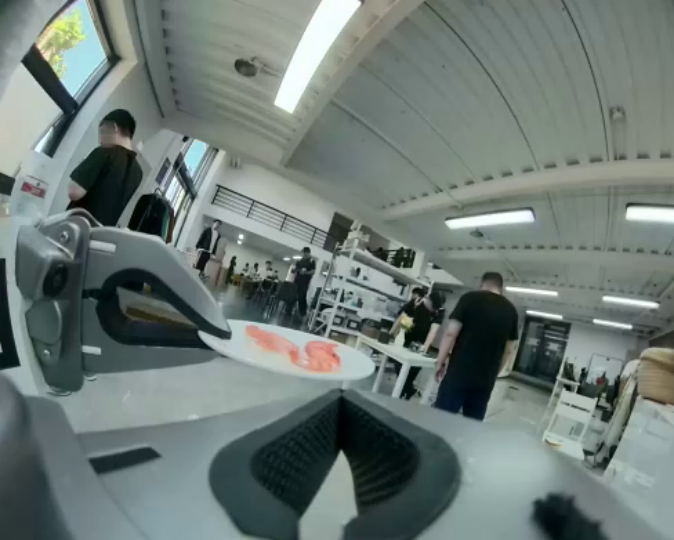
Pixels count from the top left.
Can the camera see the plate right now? Yes
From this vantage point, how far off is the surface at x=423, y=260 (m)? 4.00
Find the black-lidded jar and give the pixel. No black-lidded jar visible
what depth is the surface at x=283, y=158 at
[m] 2.66
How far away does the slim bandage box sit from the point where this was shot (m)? Not found
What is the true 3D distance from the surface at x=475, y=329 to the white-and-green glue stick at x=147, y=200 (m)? Not in view
